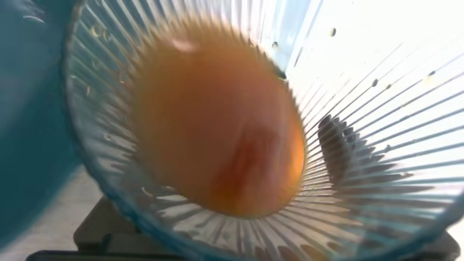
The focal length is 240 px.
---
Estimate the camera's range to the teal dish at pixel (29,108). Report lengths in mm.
Depth: 172 millimetres.

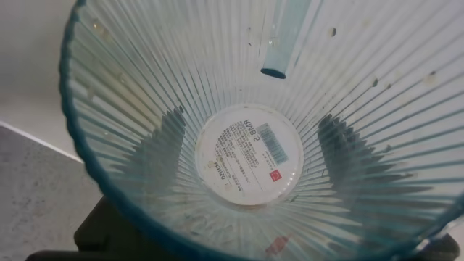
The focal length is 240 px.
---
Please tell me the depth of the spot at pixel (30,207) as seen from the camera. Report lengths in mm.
It's about 277 millimetres away.

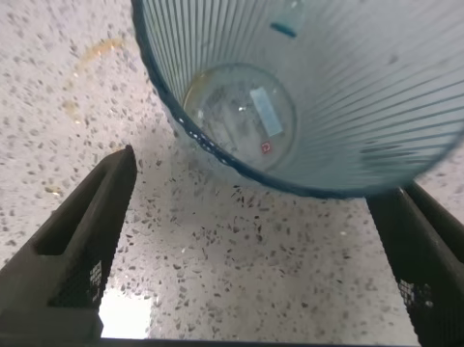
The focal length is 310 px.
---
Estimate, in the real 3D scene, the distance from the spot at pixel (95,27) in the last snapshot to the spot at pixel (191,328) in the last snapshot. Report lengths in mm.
It comes to 167 millimetres.

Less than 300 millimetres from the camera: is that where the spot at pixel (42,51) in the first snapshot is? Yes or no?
Yes

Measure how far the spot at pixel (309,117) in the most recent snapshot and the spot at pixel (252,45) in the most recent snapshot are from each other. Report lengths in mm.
Around 46 millimetres.

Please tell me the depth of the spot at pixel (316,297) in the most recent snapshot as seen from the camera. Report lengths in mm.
The depth is 173 millimetres.

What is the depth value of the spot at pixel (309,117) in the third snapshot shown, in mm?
About 159 millimetres from the camera.

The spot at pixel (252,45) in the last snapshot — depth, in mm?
157 millimetres.

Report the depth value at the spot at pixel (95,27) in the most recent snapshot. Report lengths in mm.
The spot at pixel (95,27) in the most recent snapshot sits about 165 millimetres away.

